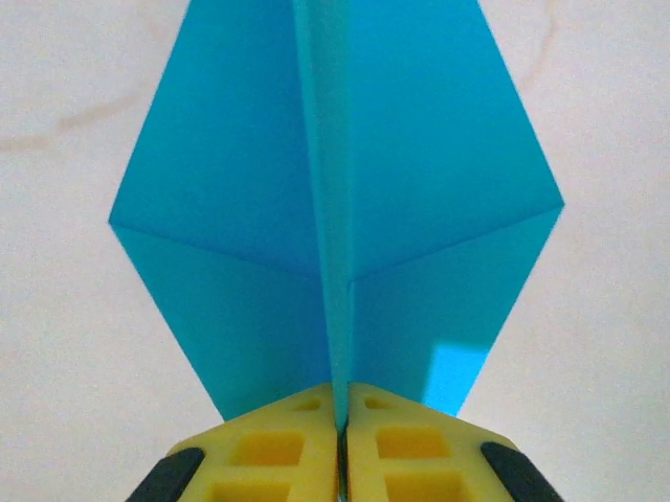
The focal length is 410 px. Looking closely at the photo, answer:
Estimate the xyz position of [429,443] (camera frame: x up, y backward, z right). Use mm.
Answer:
(-33, -70, 16)

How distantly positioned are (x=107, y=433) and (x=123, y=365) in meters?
0.025

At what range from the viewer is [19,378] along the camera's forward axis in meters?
0.139

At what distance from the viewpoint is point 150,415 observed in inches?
5.65

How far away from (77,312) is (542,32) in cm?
19.1

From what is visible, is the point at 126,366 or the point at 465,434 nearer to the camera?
the point at 465,434

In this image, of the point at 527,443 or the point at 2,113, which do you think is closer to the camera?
the point at 2,113

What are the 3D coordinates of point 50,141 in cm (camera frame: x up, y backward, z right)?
(3.6, -13.5, -9.4)

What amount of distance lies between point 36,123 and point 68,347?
7.6cm

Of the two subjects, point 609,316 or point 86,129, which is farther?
point 609,316

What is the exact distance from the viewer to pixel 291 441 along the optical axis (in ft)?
0.232

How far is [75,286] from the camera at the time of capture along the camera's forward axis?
0.138 m

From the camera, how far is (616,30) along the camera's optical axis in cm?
14.9

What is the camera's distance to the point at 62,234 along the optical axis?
0.449 ft

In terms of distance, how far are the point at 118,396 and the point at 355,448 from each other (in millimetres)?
114

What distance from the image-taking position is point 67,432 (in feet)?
0.464

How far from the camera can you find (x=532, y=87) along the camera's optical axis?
0.148 m
